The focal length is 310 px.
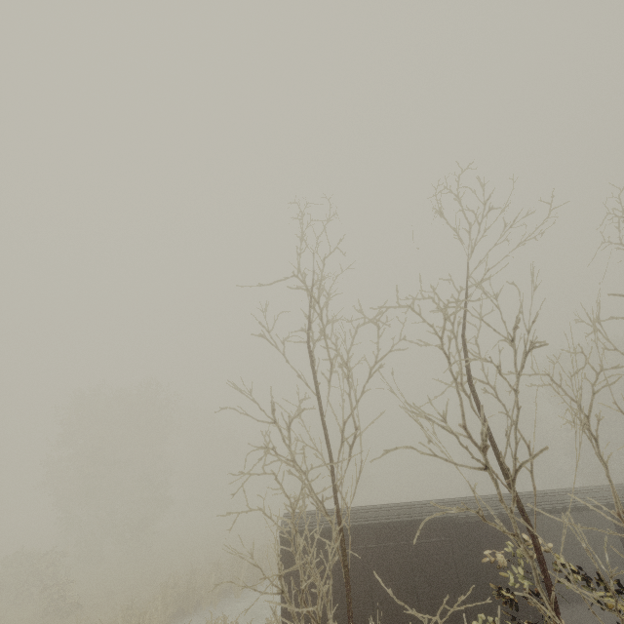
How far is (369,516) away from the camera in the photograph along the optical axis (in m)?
10.5

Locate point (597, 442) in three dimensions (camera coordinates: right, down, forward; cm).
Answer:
(404, 184, 442)

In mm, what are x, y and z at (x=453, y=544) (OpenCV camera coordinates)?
(4415, 7238, 9711)

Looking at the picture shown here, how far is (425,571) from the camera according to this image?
30.8 ft

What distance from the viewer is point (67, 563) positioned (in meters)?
30.1

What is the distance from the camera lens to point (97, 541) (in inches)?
1193

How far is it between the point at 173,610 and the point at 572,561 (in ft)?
64.4

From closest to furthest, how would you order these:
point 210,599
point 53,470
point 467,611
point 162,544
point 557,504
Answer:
point 467,611, point 557,504, point 210,599, point 53,470, point 162,544

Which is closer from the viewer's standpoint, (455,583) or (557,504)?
(455,583)

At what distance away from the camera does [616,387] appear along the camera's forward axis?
110 feet

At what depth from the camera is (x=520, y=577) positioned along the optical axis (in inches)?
178

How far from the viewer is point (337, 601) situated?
29.8 feet

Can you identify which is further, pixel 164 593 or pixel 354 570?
pixel 164 593

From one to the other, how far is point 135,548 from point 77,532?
10.5m

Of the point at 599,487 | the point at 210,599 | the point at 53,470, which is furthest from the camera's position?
the point at 53,470

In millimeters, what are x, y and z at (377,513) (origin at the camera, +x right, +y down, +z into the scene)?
(2249, 6882, 10664)

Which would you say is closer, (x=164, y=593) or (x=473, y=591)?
(x=473, y=591)

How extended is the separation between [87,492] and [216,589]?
17.7m

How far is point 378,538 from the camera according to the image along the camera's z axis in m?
9.74
